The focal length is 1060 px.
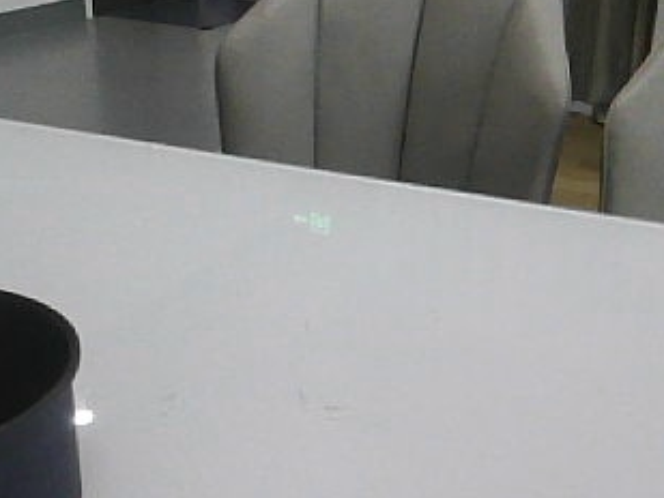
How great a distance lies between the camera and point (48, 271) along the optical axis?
78.4 centimetres

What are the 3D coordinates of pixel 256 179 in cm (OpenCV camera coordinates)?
(-6.8, -6.4, 99.0)

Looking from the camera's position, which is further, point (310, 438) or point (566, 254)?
point (566, 254)

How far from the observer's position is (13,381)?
1.813 feet

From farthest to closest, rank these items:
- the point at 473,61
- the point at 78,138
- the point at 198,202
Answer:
the point at 473,61 > the point at 78,138 > the point at 198,202

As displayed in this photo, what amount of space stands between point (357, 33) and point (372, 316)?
33.32 inches

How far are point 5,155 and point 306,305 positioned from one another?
42.3cm

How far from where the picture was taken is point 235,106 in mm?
1478

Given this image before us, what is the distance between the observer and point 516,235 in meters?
0.872

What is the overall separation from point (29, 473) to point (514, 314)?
382 millimetres

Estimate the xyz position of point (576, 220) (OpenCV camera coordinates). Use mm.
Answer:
(214, -26, 914)

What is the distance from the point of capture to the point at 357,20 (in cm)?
149.4

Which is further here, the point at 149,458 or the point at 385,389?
the point at 385,389

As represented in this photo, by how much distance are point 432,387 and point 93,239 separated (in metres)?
0.336

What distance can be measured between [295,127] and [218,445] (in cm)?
98.0

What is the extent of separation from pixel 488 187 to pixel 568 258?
0.586 m

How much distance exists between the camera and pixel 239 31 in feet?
4.794

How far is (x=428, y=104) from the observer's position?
1.488m

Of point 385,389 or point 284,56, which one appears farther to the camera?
point 284,56

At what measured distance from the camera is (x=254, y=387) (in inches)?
24.80

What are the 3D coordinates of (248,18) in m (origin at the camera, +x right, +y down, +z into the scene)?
(-0.110, -0.309, 1.469)

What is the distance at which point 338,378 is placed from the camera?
64.2 cm

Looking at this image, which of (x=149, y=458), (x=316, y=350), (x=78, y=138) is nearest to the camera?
(x=149, y=458)
